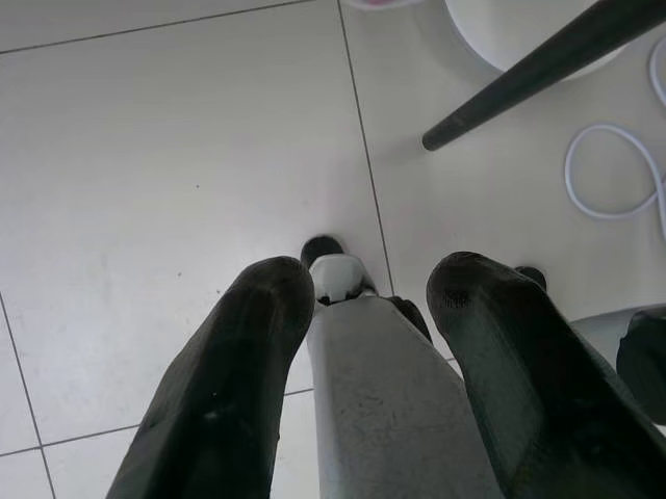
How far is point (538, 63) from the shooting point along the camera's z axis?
300 mm

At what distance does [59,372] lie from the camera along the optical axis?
641 millimetres

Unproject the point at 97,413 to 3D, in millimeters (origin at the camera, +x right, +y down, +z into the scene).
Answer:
(-370, 255, 651)

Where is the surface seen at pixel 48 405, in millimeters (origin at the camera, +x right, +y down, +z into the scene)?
(-440, 241, 643)

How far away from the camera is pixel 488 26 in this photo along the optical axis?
607 mm

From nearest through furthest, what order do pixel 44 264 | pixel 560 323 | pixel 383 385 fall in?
pixel 560 323, pixel 383 385, pixel 44 264

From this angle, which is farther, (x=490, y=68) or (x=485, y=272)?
(x=490, y=68)

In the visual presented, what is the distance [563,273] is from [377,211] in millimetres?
322

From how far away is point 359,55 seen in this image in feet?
2.06

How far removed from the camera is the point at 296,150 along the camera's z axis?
63.4cm

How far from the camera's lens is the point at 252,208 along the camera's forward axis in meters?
0.64

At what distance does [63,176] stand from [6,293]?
0.20 meters

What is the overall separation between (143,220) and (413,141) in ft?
1.39

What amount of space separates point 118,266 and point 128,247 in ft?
0.11

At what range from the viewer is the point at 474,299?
8.0 cm

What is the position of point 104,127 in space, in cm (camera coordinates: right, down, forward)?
(-33.8, -17.6, 61.4)

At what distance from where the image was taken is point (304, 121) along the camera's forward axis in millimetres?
631

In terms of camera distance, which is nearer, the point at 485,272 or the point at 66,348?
the point at 485,272

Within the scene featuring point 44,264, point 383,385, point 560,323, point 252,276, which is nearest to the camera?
point 560,323

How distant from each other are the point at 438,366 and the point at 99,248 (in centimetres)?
61.2

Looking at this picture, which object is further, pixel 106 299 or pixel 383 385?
pixel 106 299

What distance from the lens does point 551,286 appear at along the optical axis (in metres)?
0.68
